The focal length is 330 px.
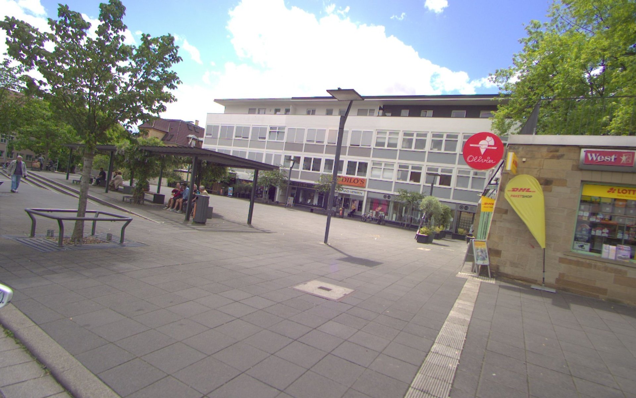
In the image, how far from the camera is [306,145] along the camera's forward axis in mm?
40437

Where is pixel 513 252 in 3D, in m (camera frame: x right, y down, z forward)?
(4.96, 1.09, 8.37)

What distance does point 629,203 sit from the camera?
7403 millimetres

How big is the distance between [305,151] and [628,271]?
116ft

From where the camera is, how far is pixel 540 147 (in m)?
8.20

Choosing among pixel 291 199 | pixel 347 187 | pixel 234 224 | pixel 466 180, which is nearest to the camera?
pixel 234 224

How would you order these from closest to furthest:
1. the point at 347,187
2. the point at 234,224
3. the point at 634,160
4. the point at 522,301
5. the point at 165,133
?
the point at 522,301 → the point at 634,160 → the point at 234,224 → the point at 347,187 → the point at 165,133

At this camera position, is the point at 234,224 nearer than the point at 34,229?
No

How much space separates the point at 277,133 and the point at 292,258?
3687 centimetres

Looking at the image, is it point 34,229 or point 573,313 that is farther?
point 34,229

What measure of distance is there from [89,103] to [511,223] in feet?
32.7

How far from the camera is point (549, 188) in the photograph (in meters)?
8.03

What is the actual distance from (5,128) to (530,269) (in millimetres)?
19039

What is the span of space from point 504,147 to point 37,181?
98.7 feet

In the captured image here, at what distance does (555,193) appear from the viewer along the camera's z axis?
313 inches

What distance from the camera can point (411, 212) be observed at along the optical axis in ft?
112

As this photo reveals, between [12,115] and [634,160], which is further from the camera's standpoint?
[12,115]

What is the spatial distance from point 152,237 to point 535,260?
31.5 feet

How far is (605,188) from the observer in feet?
24.9

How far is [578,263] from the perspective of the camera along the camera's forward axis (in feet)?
25.0

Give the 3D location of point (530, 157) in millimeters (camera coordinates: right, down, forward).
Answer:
(5363, -1245, 8312)

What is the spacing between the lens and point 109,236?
7.33 m

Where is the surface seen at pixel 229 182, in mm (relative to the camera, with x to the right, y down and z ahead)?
(-13672, -3665, 49434)
